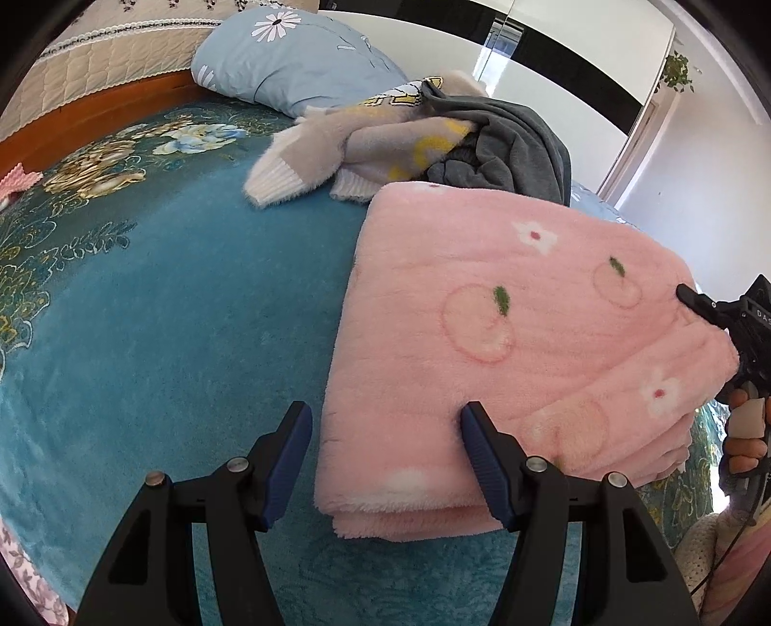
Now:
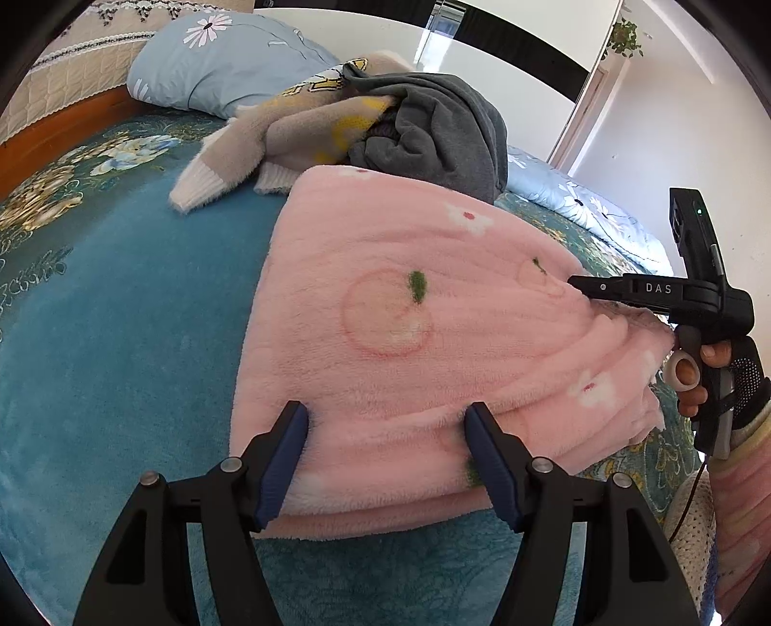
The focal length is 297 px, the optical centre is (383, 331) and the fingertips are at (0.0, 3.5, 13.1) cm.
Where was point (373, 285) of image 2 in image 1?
[464, 296]
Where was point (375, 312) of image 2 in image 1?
[469, 320]
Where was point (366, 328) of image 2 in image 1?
[463, 334]
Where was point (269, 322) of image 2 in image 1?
[363, 326]
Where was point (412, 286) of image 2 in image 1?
[498, 300]
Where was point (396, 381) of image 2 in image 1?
[487, 387]
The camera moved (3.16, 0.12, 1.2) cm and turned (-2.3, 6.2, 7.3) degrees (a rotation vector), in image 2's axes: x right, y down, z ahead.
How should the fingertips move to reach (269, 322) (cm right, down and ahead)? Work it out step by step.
In image 1: (363, 326)
Lens distortion: too large to triangulate
Depth by eye ≈ 13.0 cm
Right of the camera ≈ -5.3 cm
Down from the camera ≈ -0.4 cm
Offset = (right, down, depth) - fingertips = (-5.3, -0.4, 13.0) - (0.0, 3.5, 13.1) = (-5.3, -3.9, -0.1) cm
Would closing now pinch that exact spot? no
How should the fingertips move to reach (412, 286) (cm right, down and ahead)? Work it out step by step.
In image 1: (498, 300)
Lens distortion: too large to triangulate
Depth by eye ≈ 14.3 cm
Right of the camera = (x - centre x) × depth / focal length = (412 - 383) × 14.3 / 297 = 1.4 cm
Down from the camera = (y - centre y) × depth / focal length = (286 - 331) × 14.3 / 297 = -2.2 cm
Offset = (right, down, depth) - fingertips = (1.4, -2.2, 14.3) - (0.0, 3.5, 13.1) = (1.4, -5.7, 1.2) cm
Would closing now pinch that exact spot? no
